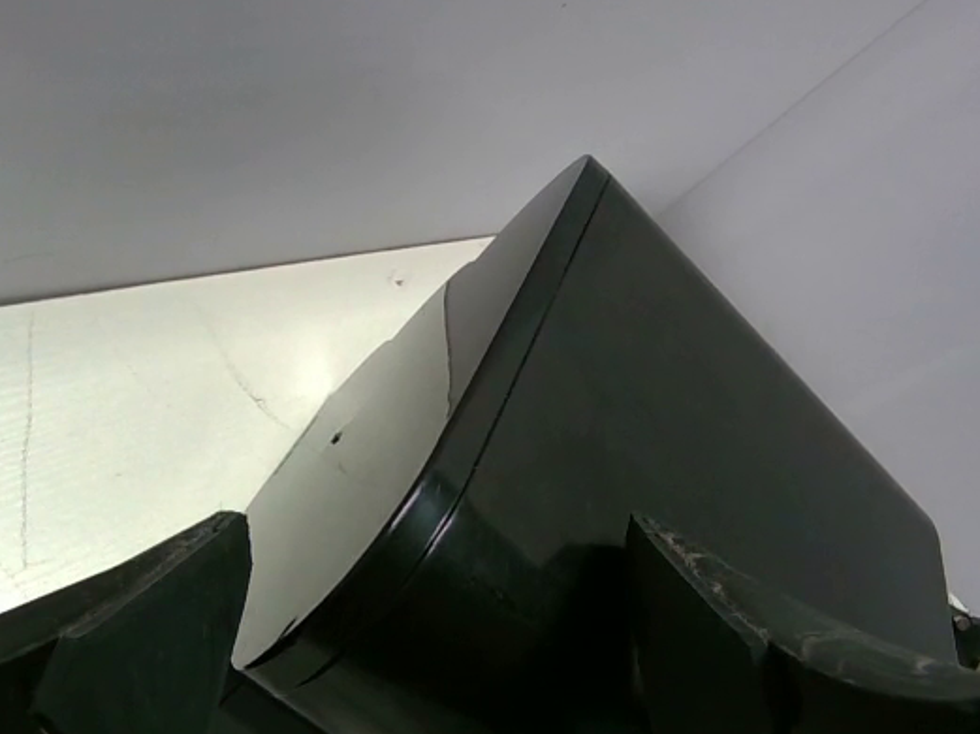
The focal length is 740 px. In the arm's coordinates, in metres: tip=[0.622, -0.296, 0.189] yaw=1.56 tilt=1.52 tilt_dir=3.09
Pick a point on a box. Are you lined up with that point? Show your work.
Box: at (625, 439)
Going straight down, the gripper lands at: (433, 528)
Gap right in the image ≈ 0.042 m
Gap up in the image ≈ 0.029 m
Image right, in the arm's axes = (cos(yaw), sin(yaw)) = (cos(1.56), sin(1.56)) = (0.011, 1.000)
Image up, in the arm's axes = (-sin(yaw), cos(yaw)) = (-1.000, 0.011)
Move = gap right × image right + gap up × image up = 0.042 × (0.011, 1.000) + 0.029 × (-1.000, 0.011) = (-0.029, 0.042) m
Goal = tip + move = (0.622, -0.296) + (-0.029, 0.042) = (0.593, -0.254) m
Distance to move = √((-0.029)² + 0.042²) = 0.051 m
Lined up (within 0.02 m)? 0.051 ≥ 0.02, so no
